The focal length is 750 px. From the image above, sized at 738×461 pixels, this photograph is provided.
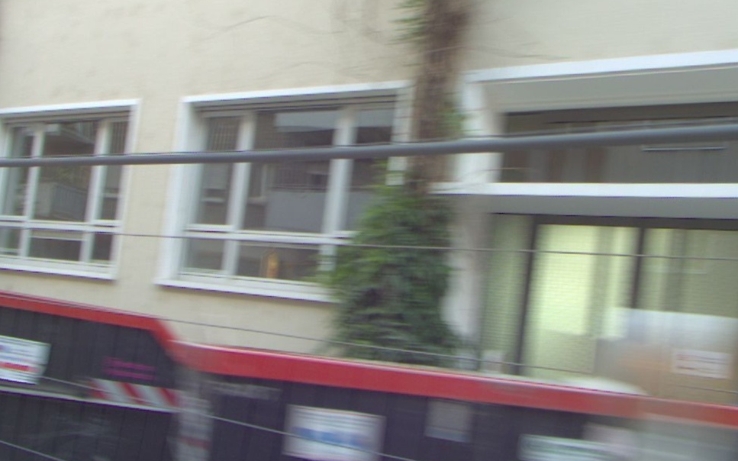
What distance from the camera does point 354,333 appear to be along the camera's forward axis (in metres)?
6.87

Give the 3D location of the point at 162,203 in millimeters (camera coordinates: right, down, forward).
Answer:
(-2455, -299, 8837)

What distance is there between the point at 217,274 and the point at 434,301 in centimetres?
436

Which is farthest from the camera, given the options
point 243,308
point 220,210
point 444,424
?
point 220,210

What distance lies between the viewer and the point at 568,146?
177 cm

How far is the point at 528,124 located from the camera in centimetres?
171

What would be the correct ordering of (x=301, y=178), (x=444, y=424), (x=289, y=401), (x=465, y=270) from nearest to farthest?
(x=289, y=401)
(x=444, y=424)
(x=465, y=270)
(x=301, y=178)

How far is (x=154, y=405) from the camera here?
540 cm

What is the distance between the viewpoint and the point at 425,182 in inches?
272

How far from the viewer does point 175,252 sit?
345 inches

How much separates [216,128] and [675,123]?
29.8 feet

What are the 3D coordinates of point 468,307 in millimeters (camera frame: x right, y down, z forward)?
(922, 717, 7151)

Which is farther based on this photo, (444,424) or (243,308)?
(243,308)

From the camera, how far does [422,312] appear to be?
667 centimetres

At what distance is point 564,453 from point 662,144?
84.6 inches

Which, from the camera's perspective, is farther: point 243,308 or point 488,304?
point 243,308

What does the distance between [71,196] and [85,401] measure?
27.0 ft

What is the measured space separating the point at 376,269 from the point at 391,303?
34 cm

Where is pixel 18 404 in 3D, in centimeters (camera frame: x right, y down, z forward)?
(-251, 119, 513)

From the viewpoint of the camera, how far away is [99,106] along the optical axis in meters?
9.61

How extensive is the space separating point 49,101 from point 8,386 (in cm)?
589

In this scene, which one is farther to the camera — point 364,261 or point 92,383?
point 364,261

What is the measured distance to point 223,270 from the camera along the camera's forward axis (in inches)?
407
